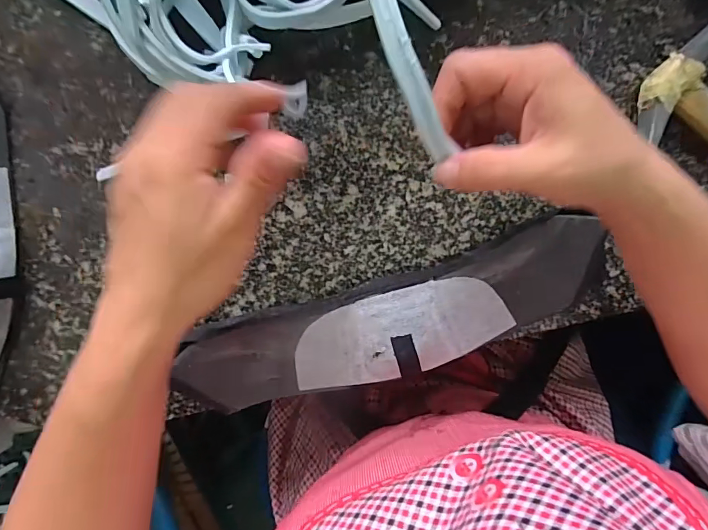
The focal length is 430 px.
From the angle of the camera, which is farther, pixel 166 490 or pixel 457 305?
pixel 166 490

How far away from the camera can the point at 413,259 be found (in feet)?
1.012

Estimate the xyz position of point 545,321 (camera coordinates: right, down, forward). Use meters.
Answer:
(0.140, 0.042, 0.314)

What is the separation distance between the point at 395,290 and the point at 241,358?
11.7cm

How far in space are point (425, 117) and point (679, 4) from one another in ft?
0.797

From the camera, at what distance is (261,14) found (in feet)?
0.864

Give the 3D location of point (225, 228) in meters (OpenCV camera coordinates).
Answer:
(-0.051, -0.015, 0.171)

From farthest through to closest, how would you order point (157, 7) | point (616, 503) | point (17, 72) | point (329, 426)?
point (329, 426) → point (17, 72) → point (157, 7) → point (616, 503)

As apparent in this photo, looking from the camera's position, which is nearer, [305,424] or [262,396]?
[262,396]

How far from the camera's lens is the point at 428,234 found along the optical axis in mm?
308

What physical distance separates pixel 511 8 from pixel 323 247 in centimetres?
21.1

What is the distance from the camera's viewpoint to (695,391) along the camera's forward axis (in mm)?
257

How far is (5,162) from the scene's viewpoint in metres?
0.292

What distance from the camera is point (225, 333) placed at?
290mm

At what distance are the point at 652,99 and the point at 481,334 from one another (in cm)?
19.4

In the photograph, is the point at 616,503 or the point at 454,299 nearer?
the point at 616,503

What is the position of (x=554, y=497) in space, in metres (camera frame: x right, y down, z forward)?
(0.076, 0.088, 0.163)

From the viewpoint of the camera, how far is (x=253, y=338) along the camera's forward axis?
297 millimetres

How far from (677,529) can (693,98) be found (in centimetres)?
26.2

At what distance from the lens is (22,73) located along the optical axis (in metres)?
0.290

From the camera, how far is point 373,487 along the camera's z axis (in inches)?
8.99

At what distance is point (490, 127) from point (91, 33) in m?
0.272

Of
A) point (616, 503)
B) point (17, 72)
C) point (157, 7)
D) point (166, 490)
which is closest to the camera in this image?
point (616, 503)
